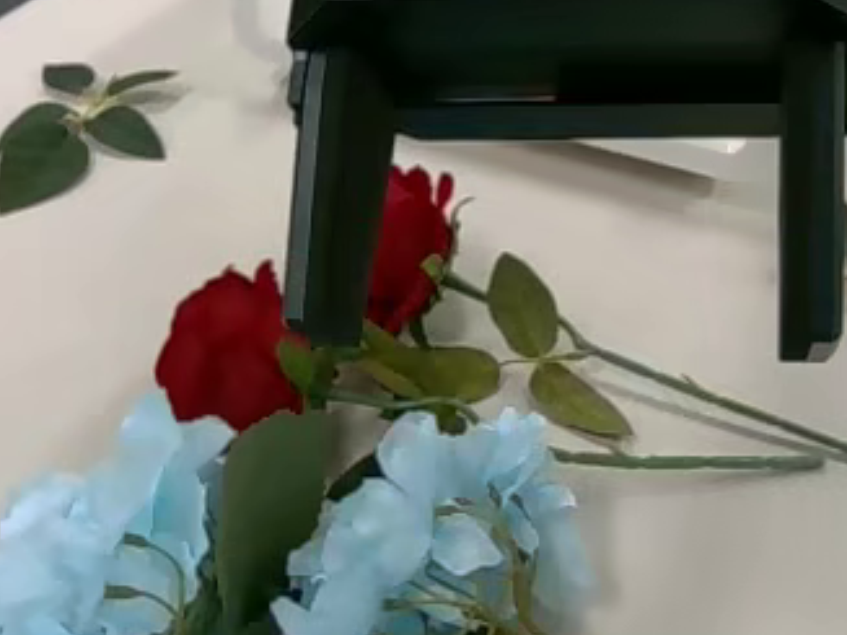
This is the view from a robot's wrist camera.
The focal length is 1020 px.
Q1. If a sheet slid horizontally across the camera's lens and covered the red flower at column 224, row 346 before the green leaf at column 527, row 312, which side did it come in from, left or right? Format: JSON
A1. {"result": "left"}

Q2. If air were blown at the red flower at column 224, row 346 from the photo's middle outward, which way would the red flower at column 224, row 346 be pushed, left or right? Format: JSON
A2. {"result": "left"}

